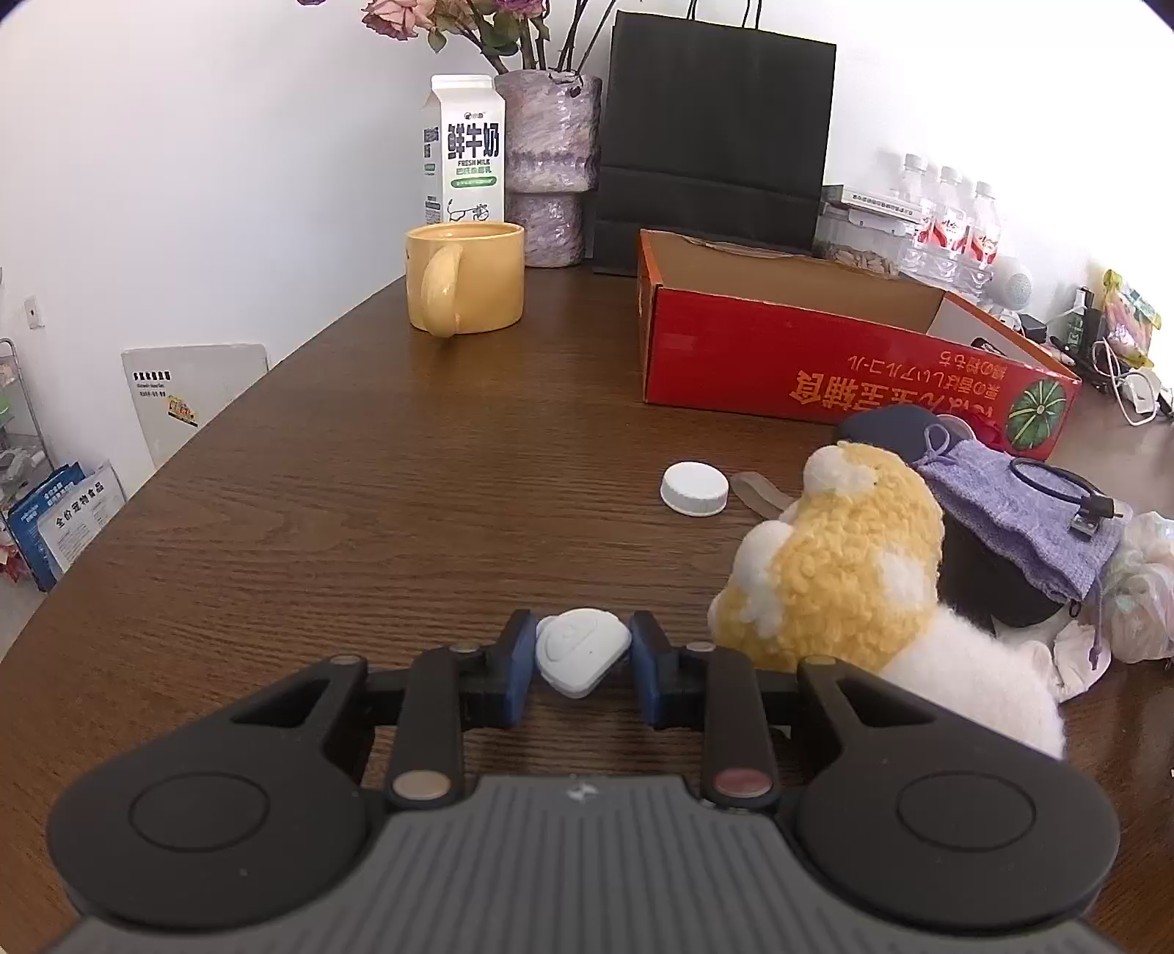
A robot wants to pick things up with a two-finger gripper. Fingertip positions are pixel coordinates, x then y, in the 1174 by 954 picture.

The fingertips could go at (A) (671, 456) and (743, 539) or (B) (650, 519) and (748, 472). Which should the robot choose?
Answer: A

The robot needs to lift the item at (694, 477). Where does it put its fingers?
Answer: [[652, 473], [722, 528]]

